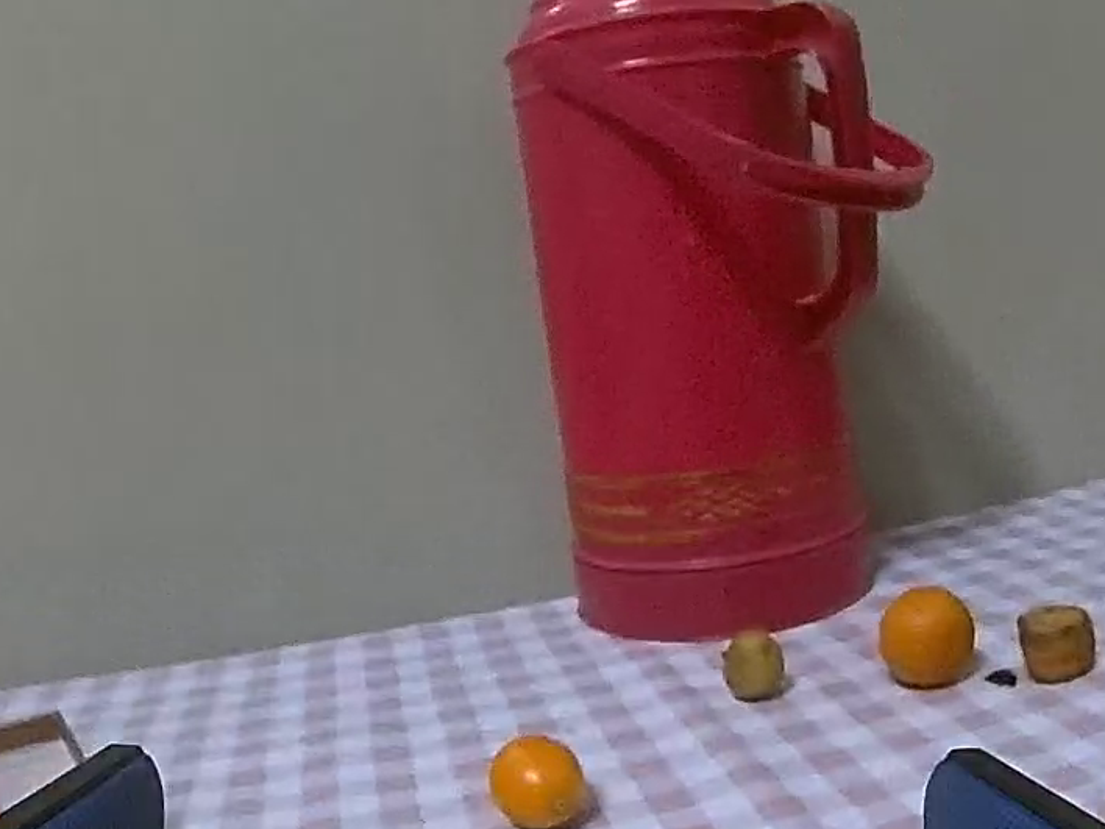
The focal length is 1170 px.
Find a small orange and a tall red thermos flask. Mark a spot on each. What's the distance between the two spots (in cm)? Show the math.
Small orange: at (924, 634), depth ≈ 42.9 cm
Tall red thermos flask: at (699, 281), depth ≈ 51.3 cm
Offset across the image ≈ 16.6 cm
Depth offset = 51.3 - 42.9 = 8.4 cm
Distance = √(offset across the image² + depth offset²) = √(16.6² + 8.4²) = 18.6 cm
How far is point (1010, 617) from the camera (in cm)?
49.7
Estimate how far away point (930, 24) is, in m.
0.676
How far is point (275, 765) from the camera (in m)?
0.457
